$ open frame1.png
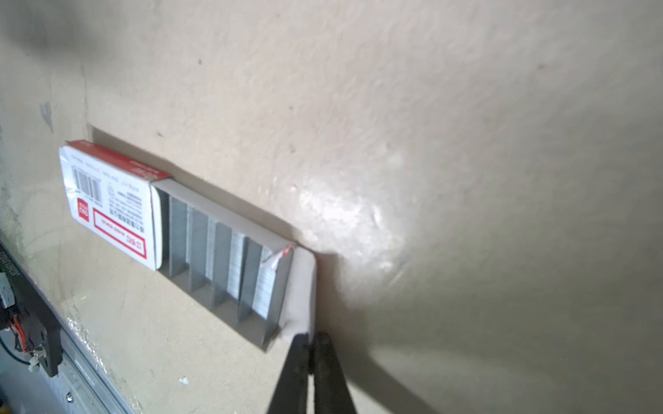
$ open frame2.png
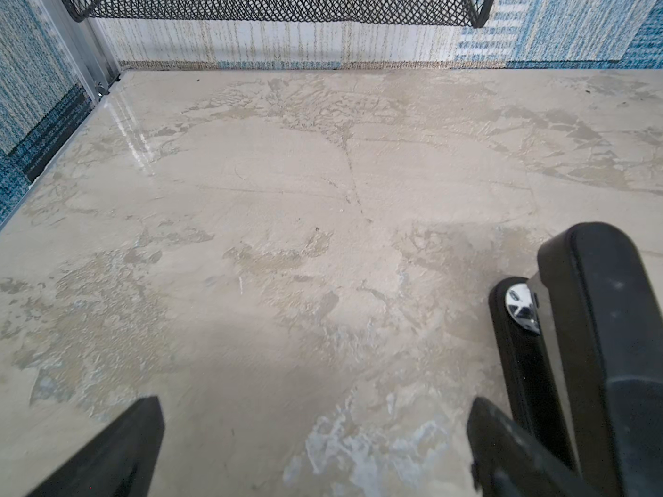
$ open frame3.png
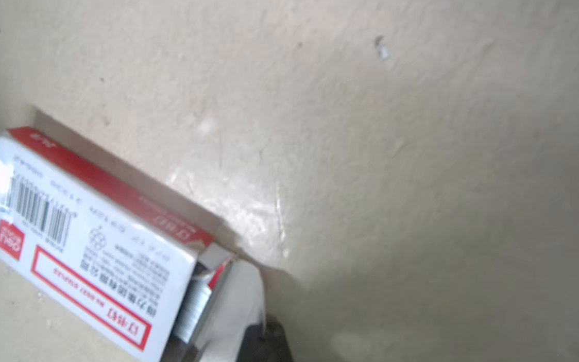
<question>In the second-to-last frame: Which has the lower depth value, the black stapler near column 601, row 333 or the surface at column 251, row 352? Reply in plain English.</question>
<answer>The black stapler near column 601, row 333 is closest.</answer>
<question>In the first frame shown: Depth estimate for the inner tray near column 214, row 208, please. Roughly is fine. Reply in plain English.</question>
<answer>11 centimetres, roughly.</answer>
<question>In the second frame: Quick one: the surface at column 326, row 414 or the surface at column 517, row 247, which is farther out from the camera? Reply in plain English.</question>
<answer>That would be the surface at column 517, row 247.</answer>
